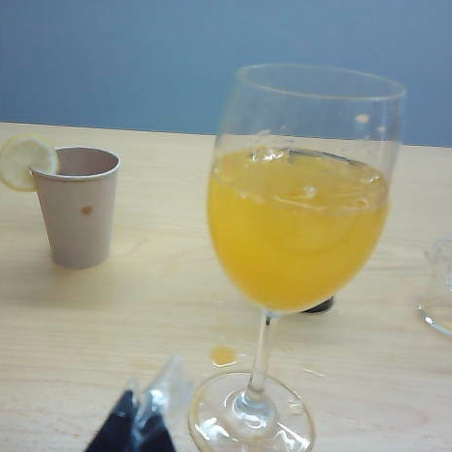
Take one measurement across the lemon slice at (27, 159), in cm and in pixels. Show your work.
Physical span: about 4.6 cm
Opposite edges: (3, 184), (44, 143)
Span in pixels = sqrt((44 - 3)^2 + (184 - 143)^2) = 58 px
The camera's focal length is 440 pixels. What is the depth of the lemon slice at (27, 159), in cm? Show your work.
Depth = focal length * physical span / span in pixels = 440 * 4.6 / 58 = 34.9 cm
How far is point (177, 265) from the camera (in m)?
0.415
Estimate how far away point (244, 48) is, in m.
0.705
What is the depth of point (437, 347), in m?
0.336
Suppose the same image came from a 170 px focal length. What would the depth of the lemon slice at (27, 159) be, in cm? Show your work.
Depth = focal length * physical span / span in pixels = 170 * 4.6 / 58 = 13.5 cm
